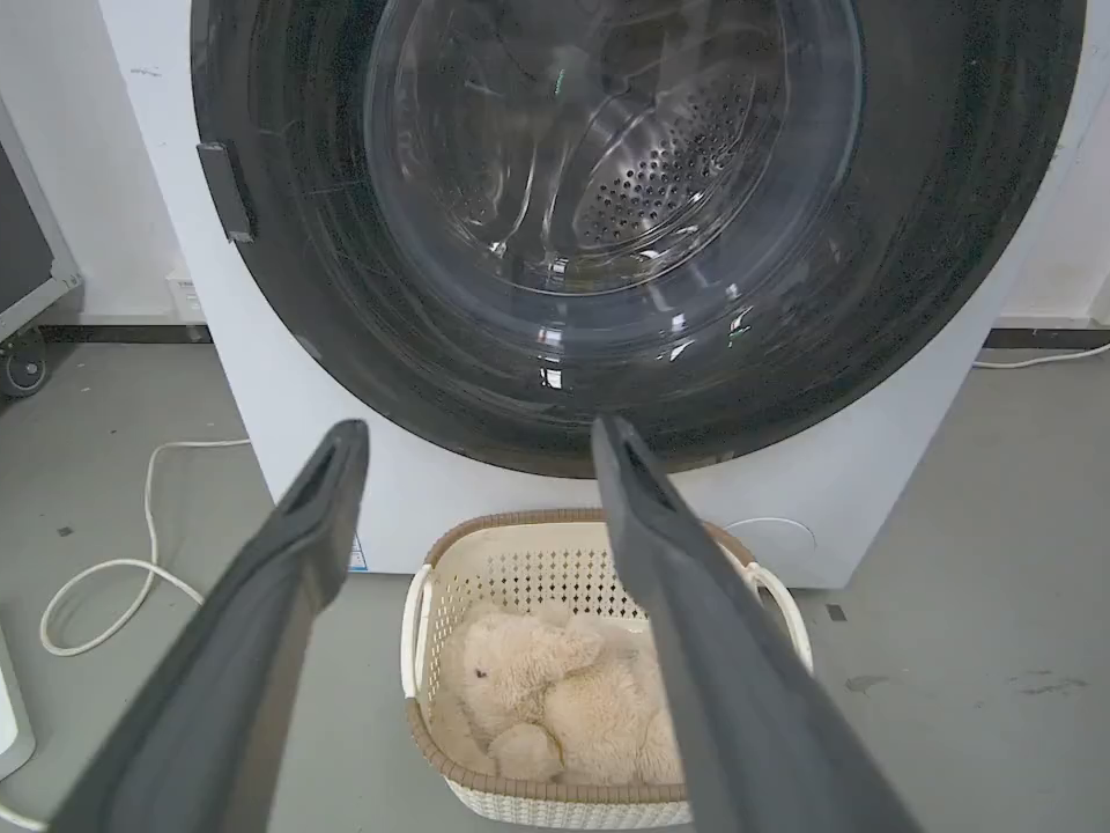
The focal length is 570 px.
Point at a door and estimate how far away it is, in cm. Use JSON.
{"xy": [408, 347], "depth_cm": 41.8}
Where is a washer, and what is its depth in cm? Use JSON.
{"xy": [401, 479], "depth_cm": 53.7}
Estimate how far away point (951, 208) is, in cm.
32.1
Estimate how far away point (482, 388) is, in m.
0.433
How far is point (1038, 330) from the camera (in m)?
0.946
